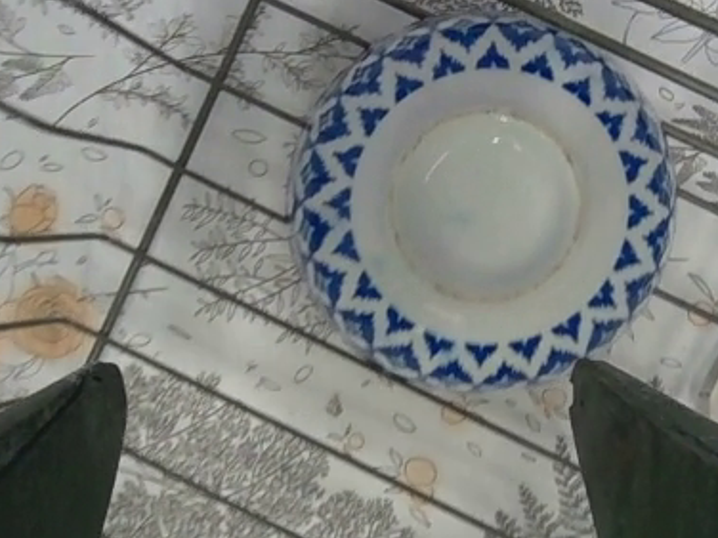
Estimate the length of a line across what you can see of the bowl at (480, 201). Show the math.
Actual size ≈ 9.8 cm
Edge pixels: (327, 307), (636, 95)
Size in pixels = √((636 − 327)² + (307 − 95)²) = 375 px
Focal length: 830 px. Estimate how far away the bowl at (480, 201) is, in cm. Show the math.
Depth = focal length × actual size ÷ size in pixels = 830 × 9.8 ÷ 375 = 21.7 cm
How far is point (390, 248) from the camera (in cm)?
20.8
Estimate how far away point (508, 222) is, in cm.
20.0
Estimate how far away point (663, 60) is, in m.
0.270
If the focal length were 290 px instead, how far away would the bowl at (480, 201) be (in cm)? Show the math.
Depth = focal length × actual size ÷ size in pixels = 290 × 9.8 ÷ 375 = 7.6 cm
